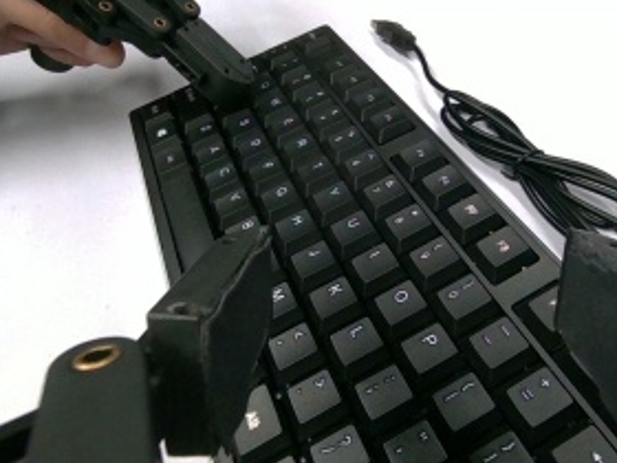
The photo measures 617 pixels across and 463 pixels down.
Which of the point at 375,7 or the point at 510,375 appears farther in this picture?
the point at 375,7

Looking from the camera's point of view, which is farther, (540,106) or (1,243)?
(1,243)

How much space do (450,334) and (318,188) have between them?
0.085 meters

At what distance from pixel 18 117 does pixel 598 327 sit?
1.218 feet

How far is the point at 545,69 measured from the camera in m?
0.244

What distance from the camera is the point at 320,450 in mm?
139

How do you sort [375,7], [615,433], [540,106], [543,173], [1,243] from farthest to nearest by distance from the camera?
[375,7]
[1,243]
[540,106]
[543,173]
[615,433]

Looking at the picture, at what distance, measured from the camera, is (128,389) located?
0.202 feet

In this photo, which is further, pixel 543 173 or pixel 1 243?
pixel 1 243

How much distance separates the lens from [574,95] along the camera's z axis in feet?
0.742

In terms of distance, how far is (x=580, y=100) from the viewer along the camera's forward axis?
22.4 cm

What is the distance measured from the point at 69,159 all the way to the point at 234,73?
0.397 feet

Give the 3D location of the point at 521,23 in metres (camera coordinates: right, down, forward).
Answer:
(0.130, -0.127, 0.276)

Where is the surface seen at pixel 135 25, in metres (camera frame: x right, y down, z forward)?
(-0.081, -0.098, 0.235)

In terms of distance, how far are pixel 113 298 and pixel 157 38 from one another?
0.404 ft

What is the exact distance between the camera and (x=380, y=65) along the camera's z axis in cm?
28.5

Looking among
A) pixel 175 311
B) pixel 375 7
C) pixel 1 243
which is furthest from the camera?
pixel 375 7

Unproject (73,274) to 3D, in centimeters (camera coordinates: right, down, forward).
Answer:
(-10.8, 2.0, 23.7)

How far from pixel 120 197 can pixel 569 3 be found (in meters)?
0.287

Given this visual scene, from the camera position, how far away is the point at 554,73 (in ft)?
0.790

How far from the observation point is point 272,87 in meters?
0.259

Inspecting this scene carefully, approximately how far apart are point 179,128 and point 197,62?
0.123 feet

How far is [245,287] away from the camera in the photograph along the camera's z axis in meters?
0.082
